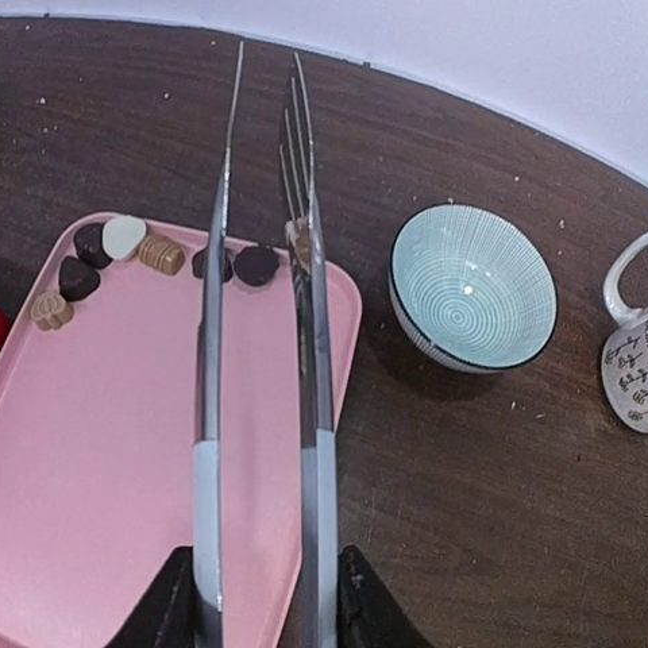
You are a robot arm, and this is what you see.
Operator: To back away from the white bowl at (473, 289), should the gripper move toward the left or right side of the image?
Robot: left
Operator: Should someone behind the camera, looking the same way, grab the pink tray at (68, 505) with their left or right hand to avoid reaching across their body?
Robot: left
